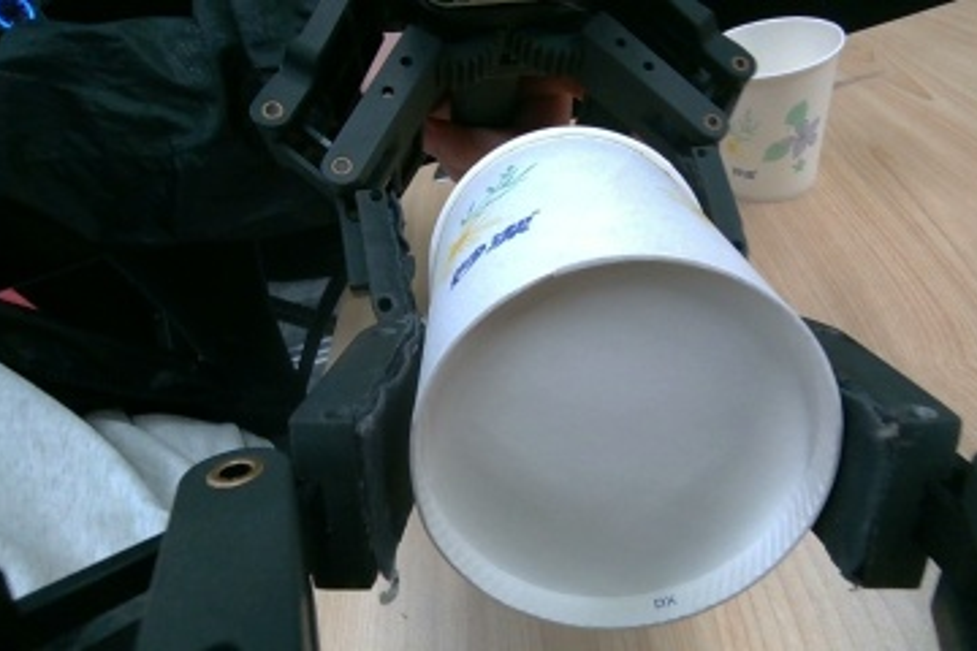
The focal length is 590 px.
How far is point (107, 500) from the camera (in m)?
0.251
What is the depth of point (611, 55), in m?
0.161
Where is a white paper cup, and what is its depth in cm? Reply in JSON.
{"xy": [625, 419], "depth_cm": 7.3}
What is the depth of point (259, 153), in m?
0.292
